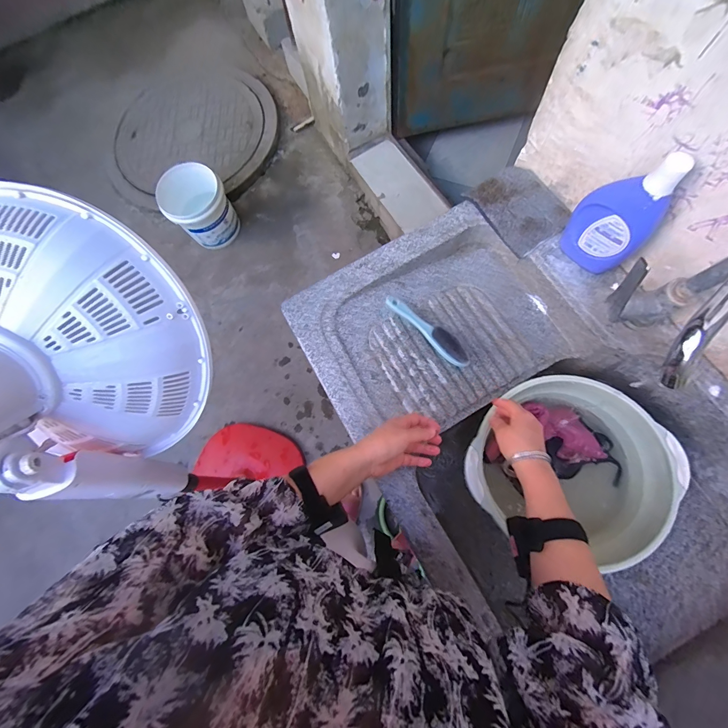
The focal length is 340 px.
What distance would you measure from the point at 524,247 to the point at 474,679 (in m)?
0.601

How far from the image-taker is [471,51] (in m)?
1.212

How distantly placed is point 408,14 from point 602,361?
48.33 inches

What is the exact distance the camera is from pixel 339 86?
4.006 ft

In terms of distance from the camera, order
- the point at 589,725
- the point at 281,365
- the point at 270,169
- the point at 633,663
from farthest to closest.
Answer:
the point at 270,169 > the point at 281,365 > the point at 633,663 > the point at 589,725

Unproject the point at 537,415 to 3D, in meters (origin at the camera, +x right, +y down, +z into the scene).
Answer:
(0.327, 0.097, 0.648)

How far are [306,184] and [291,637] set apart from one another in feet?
5.788

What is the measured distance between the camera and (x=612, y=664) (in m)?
0.279

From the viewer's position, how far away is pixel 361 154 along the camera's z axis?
1455mm

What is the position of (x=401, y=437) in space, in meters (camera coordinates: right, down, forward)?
(0.049, 0.096, 0.452)

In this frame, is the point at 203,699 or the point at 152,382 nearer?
the point at 203,699

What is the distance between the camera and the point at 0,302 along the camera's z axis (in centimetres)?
46.5

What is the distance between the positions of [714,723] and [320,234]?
65.43 inches

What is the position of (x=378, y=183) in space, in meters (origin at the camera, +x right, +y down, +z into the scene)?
(0.058, -0.743, 1.415)

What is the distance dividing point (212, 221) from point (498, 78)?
4.090ft

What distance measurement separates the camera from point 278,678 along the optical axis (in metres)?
0.230

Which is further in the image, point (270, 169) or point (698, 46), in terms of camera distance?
point (270, 169)

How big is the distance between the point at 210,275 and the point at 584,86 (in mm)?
1453

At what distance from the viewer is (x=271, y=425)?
137.7 cm

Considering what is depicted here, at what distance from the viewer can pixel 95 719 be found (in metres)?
0.173

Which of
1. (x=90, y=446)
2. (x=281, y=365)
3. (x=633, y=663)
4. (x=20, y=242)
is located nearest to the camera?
(x=633, y=663)

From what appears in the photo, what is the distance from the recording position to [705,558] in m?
0.607

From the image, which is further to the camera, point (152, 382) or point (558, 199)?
point (558, 199)
